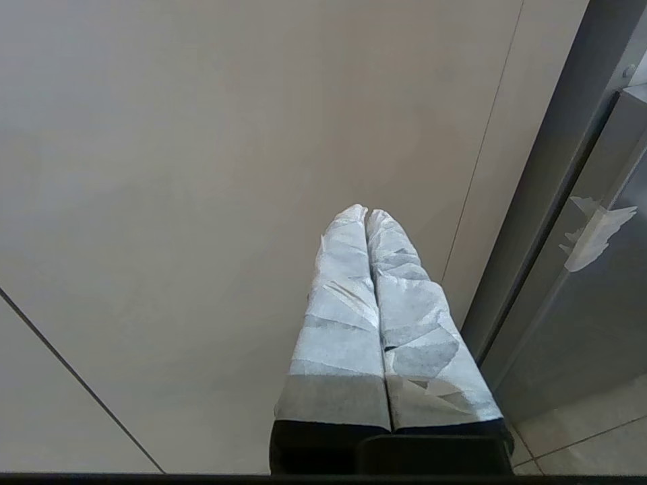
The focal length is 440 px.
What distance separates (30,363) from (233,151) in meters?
0.299

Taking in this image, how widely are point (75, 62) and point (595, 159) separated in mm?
442

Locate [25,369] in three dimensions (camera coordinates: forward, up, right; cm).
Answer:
(42.7, -12.4, -29.0)

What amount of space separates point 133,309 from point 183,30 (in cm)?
26.4

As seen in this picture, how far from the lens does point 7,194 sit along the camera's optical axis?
29.9cm

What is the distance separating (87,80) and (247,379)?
16.61 inches

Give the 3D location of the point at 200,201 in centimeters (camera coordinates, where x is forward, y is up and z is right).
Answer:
(35.2, 3.3, -9.8)

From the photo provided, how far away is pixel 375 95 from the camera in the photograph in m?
0.344

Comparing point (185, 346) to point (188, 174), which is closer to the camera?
point (188, 174)

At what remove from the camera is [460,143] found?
41.5cm

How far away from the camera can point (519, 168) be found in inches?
18.68

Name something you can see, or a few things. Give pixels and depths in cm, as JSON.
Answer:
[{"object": "beige cabinet panel", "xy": [164, 168], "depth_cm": 32.0}]

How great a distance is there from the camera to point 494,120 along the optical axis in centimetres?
41.1

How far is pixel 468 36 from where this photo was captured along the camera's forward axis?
1.114 ft

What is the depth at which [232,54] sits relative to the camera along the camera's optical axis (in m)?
0.280

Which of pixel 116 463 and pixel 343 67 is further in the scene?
pixel 116 463

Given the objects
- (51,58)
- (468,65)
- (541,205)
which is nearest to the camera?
(51,58)

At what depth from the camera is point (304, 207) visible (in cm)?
39.3
